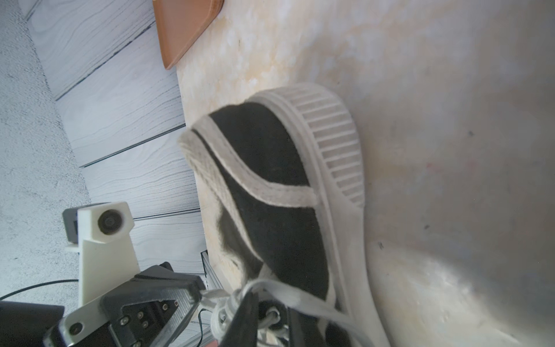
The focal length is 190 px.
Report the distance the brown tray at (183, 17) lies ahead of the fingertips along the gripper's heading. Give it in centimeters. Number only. 27.8
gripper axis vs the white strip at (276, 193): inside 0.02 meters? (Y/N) N.
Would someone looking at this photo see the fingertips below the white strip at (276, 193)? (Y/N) Y.
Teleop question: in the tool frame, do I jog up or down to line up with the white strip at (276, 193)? up
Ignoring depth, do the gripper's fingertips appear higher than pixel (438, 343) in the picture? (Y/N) Y.
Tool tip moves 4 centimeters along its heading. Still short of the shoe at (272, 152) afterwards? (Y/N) N.
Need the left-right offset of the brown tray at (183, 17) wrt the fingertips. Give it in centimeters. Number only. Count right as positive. -12.9
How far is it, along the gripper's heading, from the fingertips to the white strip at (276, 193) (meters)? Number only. 0.007
